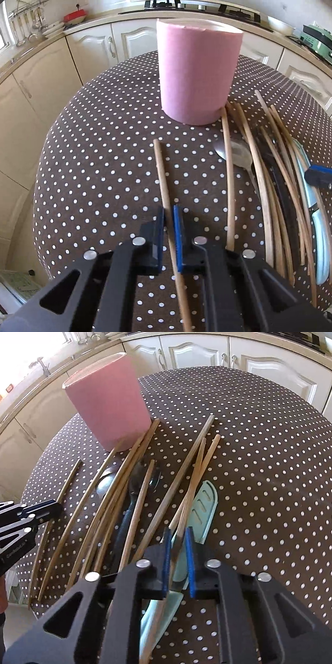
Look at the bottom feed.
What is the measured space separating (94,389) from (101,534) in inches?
5.41

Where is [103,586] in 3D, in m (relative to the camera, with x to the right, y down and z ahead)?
(-0.031, 0.044, 0.068)

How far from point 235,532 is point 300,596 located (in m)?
0.088

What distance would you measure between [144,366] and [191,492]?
1103mm

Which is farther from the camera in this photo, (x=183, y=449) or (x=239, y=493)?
(x=183, y=449)

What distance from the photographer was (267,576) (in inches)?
2.42

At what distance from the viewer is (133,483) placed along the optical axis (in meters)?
0.163

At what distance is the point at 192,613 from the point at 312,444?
0.765 feet

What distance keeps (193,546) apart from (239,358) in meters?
0.678

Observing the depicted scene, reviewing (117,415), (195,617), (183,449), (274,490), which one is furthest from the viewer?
(183,449)

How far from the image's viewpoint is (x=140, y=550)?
0.135m

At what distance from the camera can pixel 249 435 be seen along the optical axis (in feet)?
0.537

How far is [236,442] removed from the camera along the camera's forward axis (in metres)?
0.164

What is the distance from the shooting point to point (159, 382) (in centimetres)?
27.1

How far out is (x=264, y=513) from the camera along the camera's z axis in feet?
0.409

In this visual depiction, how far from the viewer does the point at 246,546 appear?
0.117 metres

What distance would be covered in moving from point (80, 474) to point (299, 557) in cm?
25.9

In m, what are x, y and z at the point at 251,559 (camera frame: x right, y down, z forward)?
(0.068, 0.050, 0.112)

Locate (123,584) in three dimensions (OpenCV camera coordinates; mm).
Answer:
(-20, 38, 64)

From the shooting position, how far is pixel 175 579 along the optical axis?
11.7 cm

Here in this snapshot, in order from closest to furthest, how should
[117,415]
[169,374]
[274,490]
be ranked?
[274,490] < [117,415] < [169,374]

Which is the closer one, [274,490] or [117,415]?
[274,490]
